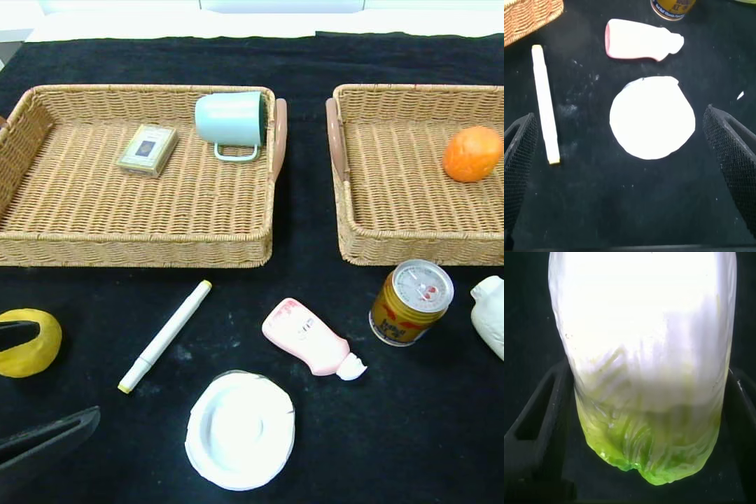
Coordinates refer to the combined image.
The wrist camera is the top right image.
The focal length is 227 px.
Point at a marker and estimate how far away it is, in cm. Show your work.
Position in the image: (545, 101)
Opposite edges: (535, 44), (554, 164)
Size in the image = sqrt((554 - 535)^2 + (164 - 44)^2) = 121 px
Physical size: about 15.3 cm
Depth = focal length * physical size / size in the image = 227 * 15.3 / 121 = 28.7 cm
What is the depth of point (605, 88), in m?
0.308
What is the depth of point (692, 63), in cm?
35.6
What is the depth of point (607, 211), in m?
0.263
